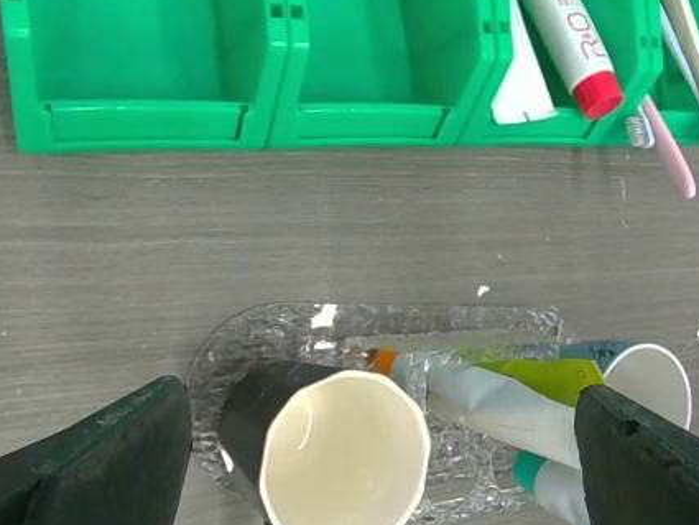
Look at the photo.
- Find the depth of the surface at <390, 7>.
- Around 45.9 cm
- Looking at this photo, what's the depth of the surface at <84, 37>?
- Around 38.3 cm
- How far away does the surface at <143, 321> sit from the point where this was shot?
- Around 39.2 cm
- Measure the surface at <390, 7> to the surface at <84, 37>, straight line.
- Around 18.5 cm
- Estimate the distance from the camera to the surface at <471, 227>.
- Around 48.2 cm
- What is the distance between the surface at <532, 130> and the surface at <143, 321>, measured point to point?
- Around 26.6 cm
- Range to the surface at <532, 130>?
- Around 45.8 cm
